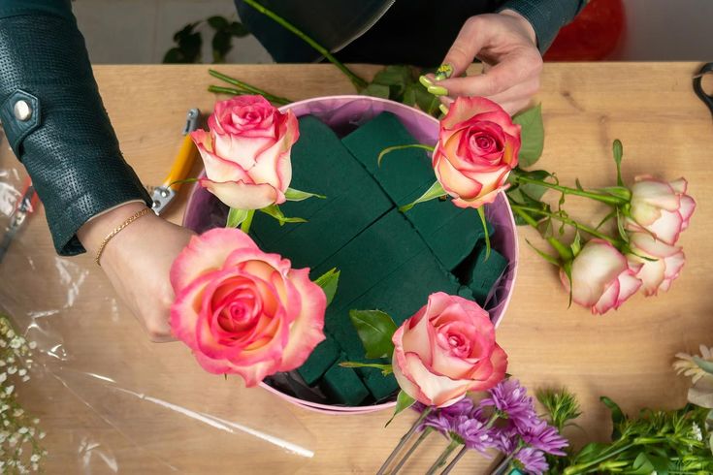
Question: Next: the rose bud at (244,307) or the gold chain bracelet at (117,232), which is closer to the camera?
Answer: the rose bud

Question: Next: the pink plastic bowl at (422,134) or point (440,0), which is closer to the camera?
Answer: the pink plastic bowl at (422,134)

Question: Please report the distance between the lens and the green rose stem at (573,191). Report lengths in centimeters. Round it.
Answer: 69 centimeters

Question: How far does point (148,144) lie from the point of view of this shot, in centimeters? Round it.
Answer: 75 centimeters

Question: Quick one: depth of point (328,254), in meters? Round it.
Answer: 0.65 meters

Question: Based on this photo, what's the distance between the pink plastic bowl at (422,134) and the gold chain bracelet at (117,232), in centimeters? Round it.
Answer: 26 centimeters

